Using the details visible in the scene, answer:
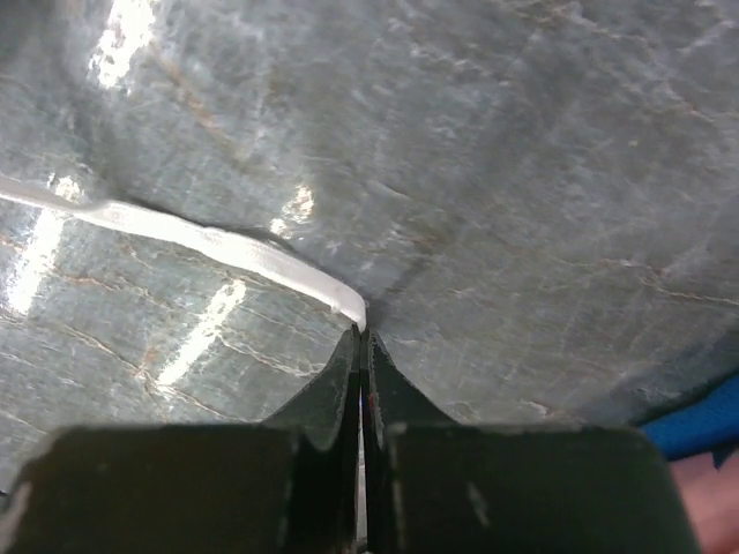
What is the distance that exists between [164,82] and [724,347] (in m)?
0.190

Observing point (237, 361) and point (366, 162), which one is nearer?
point (366, 162)

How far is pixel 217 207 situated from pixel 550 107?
92 millimetres

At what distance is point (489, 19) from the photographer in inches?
3.89

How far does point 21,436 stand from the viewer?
7.96 inches

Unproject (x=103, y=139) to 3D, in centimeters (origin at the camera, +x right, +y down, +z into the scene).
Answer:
(-7.0, -3.7, 11.9)

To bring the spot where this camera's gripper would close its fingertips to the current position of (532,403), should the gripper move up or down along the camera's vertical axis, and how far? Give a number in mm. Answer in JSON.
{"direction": "down", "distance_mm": 27}

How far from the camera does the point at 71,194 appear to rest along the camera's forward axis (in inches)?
5.08

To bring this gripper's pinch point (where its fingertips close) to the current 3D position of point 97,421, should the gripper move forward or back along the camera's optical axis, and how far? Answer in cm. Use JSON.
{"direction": "forward", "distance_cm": 4.4}

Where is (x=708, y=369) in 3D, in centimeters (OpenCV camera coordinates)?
(12.1, 3.3, 15.8)

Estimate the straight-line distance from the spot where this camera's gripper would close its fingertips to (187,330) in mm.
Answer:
62

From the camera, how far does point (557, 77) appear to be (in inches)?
4.14

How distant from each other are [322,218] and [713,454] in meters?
0.151

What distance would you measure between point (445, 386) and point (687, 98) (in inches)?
4.50

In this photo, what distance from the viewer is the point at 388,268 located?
13.9cm

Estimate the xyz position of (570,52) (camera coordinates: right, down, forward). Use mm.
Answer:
(46, -51, 102)

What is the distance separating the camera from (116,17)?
10.2 centimetres

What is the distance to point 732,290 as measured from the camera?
0.452 ft

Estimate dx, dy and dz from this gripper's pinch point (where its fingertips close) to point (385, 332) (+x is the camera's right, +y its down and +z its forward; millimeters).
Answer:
(8, -2, 6)

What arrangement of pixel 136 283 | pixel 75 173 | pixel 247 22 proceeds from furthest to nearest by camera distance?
pixel 136 283, pixel 75 173, pixel 247 22

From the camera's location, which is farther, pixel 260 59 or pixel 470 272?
pixel 470 272

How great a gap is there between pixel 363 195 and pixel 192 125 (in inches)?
1.89

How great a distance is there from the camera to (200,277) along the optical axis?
0.474ft

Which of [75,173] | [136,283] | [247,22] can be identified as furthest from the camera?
[136,283]

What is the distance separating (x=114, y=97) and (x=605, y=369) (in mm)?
175

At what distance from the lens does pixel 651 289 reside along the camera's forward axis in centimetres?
13.9

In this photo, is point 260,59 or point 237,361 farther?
point 237,361
